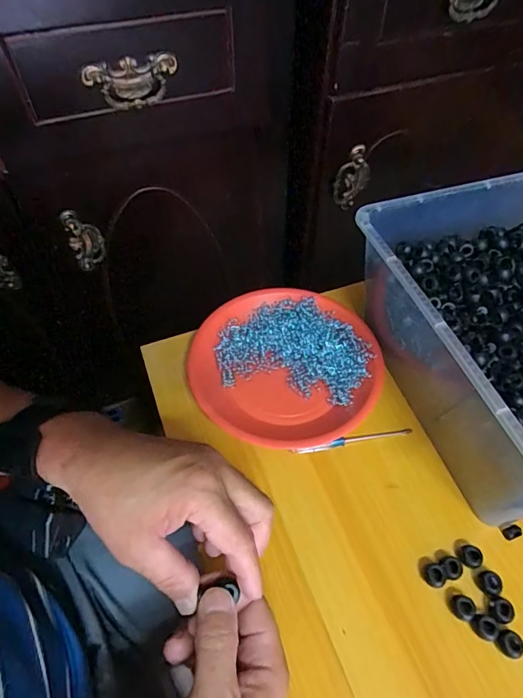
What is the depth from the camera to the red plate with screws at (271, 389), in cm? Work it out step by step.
Edges: (185, 369), (384, 369)
Actual span parallel to the image plane: about 21.3 cm
Span in the image = 384 - 185 = 199 px
Focal length: about 440 px
Depth = focal length * actual span / span in the image = 440 * 21.3 / 199 = 47.1 cm
